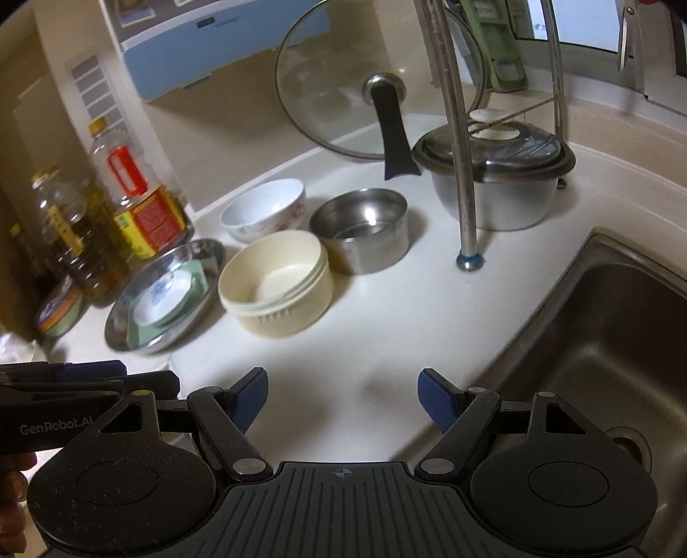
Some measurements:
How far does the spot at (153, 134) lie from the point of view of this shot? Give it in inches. That's 15.5 in.
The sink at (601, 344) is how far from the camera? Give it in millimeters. Roughly 329 mm from the viewpoint.
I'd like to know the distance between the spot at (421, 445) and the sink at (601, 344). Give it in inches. It comes to 12.8 in.
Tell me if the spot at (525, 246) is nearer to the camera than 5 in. no
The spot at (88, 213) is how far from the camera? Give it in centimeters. Roughly 44.2 cm from the viewpoint.
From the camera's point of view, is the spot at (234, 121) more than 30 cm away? yes
